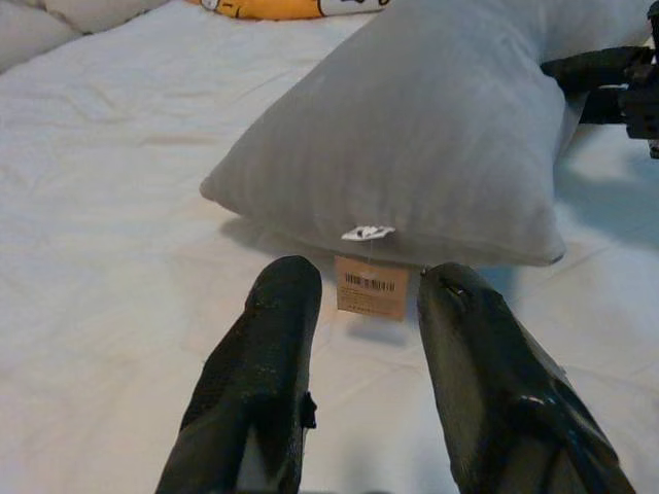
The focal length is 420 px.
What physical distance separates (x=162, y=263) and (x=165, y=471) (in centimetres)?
34.8

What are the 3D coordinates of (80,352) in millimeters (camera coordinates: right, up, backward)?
(-197, -82, -321)

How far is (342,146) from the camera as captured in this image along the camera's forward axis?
9.87 inches

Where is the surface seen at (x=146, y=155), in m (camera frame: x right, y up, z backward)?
(-0.233, 0.113, -0.514)

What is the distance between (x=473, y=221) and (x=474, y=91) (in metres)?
0.075

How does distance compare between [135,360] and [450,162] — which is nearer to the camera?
[450,162]

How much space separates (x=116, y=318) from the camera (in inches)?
13.39

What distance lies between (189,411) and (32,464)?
29.3 cm

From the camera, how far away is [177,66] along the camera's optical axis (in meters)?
0.702

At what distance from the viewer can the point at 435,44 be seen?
0.247 metres

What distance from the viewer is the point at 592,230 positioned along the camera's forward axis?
1.102ft

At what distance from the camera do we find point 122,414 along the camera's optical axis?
0.926 feet

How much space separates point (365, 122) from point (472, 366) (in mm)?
201

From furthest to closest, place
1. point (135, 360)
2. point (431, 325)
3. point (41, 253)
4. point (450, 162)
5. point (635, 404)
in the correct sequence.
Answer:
point (41, 253)
point (135, 360)
point (635, 404)
point (450, 162)
point (431, 325)

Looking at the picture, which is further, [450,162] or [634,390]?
[634,390]

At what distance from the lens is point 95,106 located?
635 mm

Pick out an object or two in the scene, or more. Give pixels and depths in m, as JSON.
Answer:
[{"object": "small tan barcode tag", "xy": [373, 287], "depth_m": 0.256}]

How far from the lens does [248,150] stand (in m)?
0.300
